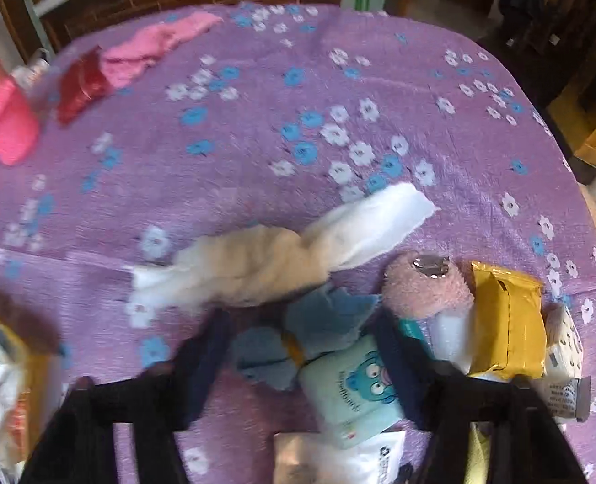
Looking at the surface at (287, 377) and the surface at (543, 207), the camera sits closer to the surface at (287, 377).
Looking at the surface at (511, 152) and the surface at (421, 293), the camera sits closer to the surface at (421, 293).
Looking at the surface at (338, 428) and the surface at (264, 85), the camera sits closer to the surface at (338, 428).
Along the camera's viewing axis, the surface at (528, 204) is twenty-one centimetres out.
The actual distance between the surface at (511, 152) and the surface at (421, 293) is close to twenty-four centimetres.
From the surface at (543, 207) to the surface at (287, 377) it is thirty centimetres.
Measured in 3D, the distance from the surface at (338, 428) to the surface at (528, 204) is twenty-seven centimetres.
